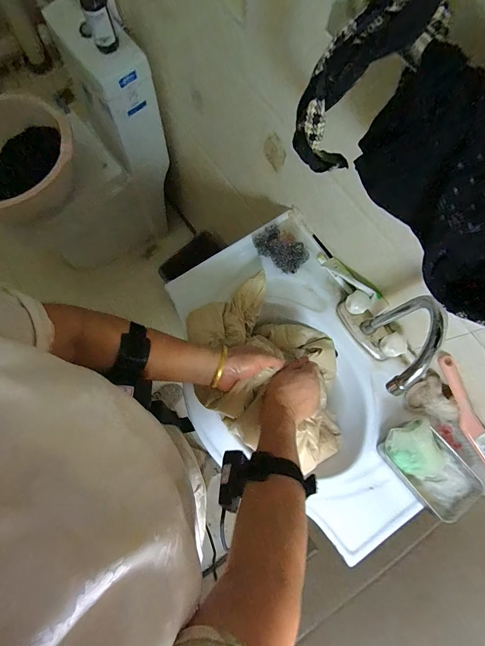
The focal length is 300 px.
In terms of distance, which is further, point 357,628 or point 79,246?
point 79,246

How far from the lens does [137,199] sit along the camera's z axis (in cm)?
118.4

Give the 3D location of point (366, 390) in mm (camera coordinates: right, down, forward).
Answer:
(241, 136, 625)

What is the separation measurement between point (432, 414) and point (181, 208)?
110.1 cm

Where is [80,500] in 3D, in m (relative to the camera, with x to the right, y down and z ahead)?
(-0.098, 0.108, 0.169)

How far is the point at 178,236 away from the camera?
139.4cm

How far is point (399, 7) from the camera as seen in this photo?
250mm

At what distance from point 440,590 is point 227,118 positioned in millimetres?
1178

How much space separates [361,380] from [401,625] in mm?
432

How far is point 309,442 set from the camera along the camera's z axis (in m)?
0.492

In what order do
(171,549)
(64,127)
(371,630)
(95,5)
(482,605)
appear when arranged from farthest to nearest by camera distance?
(64,127) → (95,5) → (371,630) → (482,605) → (171,549)

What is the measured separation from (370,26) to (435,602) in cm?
81.2

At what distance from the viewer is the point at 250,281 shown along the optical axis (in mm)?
599

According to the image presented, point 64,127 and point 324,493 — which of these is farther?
point 64,127

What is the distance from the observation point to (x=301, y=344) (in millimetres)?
639

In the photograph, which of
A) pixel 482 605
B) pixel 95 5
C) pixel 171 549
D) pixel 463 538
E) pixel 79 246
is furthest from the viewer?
pixel 79 246

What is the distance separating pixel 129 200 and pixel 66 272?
1.325 ft

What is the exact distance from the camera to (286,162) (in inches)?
25.01

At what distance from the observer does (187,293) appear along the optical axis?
2.045 ft

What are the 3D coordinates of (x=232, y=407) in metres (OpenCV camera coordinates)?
(-0.018, 0.132, 0.461)

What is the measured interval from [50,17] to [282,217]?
2.575 ft

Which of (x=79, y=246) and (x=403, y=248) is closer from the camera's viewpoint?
(x=403, y=248)

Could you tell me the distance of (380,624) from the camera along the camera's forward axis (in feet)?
1.843
